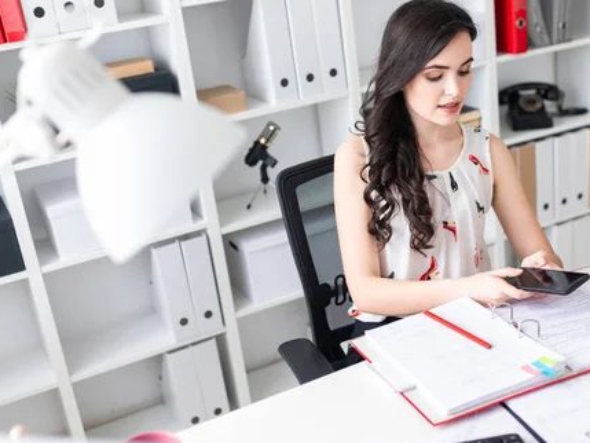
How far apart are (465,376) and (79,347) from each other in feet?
5.49

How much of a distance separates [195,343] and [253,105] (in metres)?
0.85

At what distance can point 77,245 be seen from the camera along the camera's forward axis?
234 centimetres

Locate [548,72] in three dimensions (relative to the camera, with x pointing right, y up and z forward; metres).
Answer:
(1.11, 0.66, 3.25)

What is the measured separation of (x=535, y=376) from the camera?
4.12 feet

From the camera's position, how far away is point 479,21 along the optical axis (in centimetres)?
271

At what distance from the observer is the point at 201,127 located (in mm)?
655

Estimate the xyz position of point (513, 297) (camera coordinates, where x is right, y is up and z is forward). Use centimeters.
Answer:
(44, -15, 147)

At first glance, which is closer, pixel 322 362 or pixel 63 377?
pixel 322 362

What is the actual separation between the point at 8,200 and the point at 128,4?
2.54 feet

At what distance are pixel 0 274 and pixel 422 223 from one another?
4.21 ft

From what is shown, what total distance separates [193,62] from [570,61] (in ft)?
5.41

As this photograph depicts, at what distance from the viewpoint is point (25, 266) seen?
7.44 ft

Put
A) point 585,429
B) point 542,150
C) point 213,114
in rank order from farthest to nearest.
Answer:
point 542,150 > point 585,429 > point 213,114

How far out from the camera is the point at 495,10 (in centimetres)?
284

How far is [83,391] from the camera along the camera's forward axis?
2727 mm

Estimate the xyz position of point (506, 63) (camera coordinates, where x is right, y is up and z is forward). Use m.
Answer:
(0.90, 0.67, 3.13)

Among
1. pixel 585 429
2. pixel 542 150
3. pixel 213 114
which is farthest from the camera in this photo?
pixel 542 150

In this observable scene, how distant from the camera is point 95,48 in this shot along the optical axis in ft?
8.01

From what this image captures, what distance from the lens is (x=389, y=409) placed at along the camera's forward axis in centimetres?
129

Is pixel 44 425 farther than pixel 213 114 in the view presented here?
Yes

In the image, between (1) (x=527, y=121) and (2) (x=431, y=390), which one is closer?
(2) (x=431, y=390)

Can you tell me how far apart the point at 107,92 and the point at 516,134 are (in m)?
2.56
